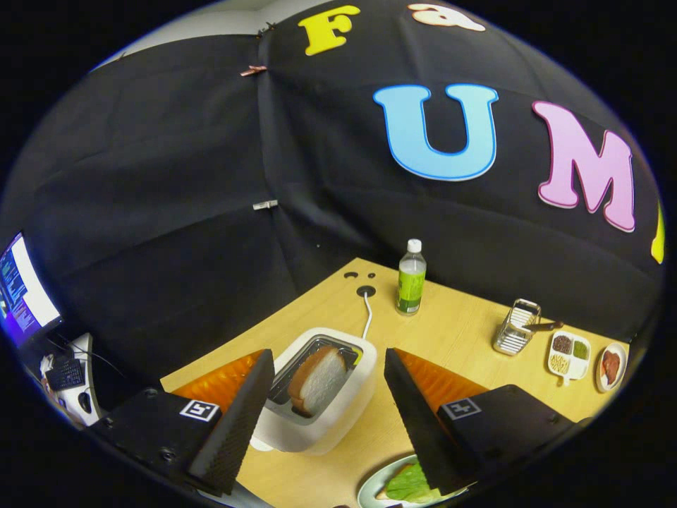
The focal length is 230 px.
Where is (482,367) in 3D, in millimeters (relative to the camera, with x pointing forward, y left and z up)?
(335, -284, -251)

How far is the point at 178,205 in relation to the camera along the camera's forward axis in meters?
0.61

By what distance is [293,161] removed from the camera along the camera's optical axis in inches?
31.55

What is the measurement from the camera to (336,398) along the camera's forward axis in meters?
0.20

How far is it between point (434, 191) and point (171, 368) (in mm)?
1159

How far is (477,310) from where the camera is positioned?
48.3cm

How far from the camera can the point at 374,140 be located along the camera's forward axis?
0.58 m

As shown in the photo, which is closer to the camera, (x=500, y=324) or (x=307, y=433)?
(x=307, y=433)

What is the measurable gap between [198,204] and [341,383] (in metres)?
0.75

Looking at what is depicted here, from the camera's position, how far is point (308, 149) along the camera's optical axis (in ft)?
2.44

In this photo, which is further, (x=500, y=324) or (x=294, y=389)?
(x=500, y=324)

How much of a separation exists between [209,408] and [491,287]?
2.242 ft

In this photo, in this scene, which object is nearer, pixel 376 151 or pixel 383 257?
pixel 376 151

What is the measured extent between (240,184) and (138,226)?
0.41m

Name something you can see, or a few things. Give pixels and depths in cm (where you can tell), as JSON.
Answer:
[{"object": "toaster", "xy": [327, 394], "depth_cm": 21.2}, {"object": "pale plate", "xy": [369, 487]}, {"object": "white cord", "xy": [369, 310]}, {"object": "keyboard", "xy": [65, 373]}, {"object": "lit monitor", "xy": [22, 291]}, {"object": "water bottle", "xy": [411, 276]}]

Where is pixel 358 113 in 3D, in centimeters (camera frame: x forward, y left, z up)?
(55.9, -6.1, 47.6)

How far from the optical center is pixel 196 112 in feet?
1.82

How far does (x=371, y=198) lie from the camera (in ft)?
2.26
